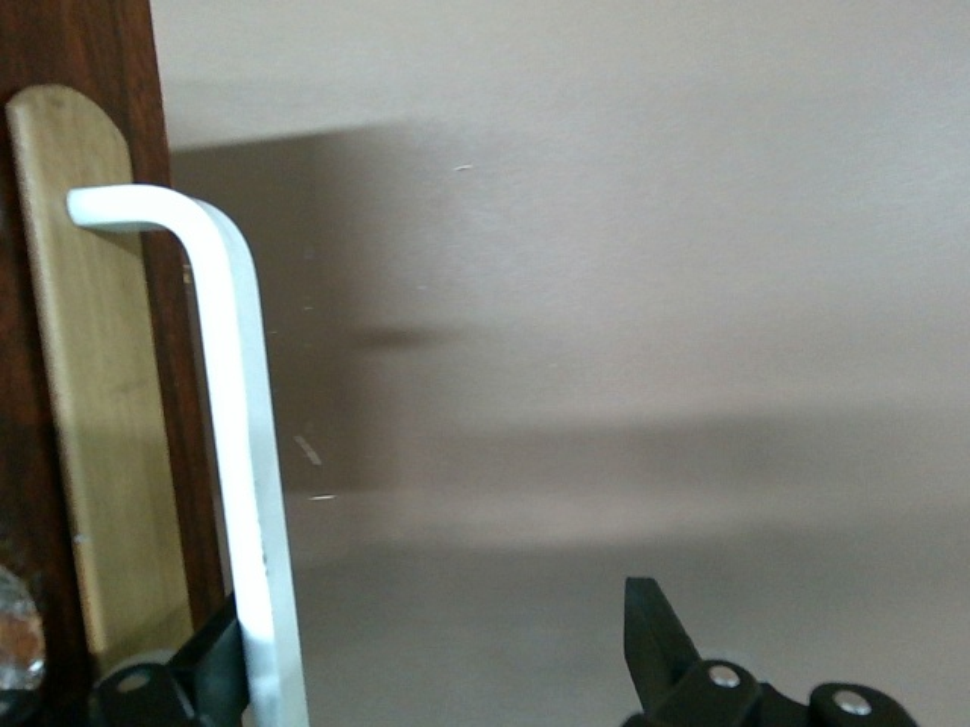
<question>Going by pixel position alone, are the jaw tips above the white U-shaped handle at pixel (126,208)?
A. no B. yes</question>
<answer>A</answer>
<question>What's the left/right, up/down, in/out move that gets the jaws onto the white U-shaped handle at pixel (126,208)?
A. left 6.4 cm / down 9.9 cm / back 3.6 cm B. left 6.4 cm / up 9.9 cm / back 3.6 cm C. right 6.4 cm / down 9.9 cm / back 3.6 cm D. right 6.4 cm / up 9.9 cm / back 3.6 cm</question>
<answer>B</answer>
